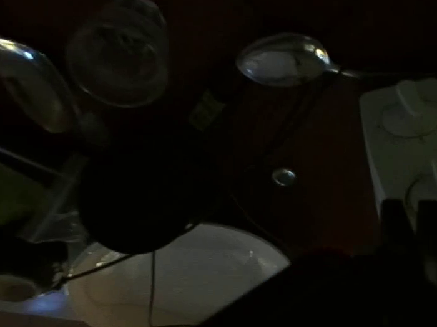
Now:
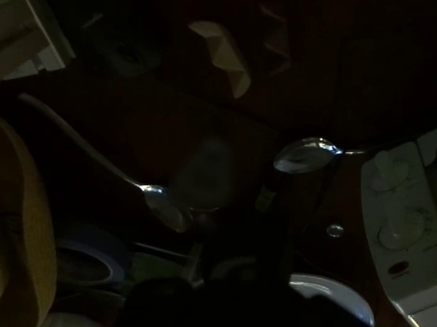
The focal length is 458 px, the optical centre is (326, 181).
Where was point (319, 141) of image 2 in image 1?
[315, 45]
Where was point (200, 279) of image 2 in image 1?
[73, 211]
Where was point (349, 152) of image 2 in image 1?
[346, 74]
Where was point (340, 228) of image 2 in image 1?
[292, 175]
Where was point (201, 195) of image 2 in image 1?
[112, 80]
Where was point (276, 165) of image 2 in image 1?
[240, 63]
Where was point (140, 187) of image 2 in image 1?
out of view
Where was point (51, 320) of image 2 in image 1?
out of view
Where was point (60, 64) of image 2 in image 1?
out of view
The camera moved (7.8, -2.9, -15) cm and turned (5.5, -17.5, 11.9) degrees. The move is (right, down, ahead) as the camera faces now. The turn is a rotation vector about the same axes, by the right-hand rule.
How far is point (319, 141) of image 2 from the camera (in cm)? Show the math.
In image 1: (315, 45)
Lens distortion: small
Corrected for the turn = (315, 45) rotated by (-5.5, 17.5, -11.9) degrees = (432, 79)
Shift in x = 432 − 319 = 113 px
Pixels from centre = 432 − 326 = 106 px
Depth = (focal length × move right − pixels from centre × move ahead) ÷ shift = (458 × 7.8 − 106 × (-15)) ÷ 113 = (3572.4 − (-1590)) ÷ 113 = 5162.4 ÷ 113 = 45.7 cm
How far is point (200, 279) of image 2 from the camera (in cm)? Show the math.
In image 1: (73, 211)
Lens distortion: small
Corrected for the turn = (73, 211) rotated by (-5.5, 17.5, -11.9) degrees = (245, 283)
Shift in x = 245 − 200 = 45 px
Pixels from centre = 245 − 326 = -81 px
Depth = (focal length × move right − pixels from centre × move ahead) ÷ shift = (458 × 7.8 − (-81) × (-15)) ÷ 45 = (3572.4 − 1215) ÷ 45 = 2357.4 ÷ 45 = 52.4 cm
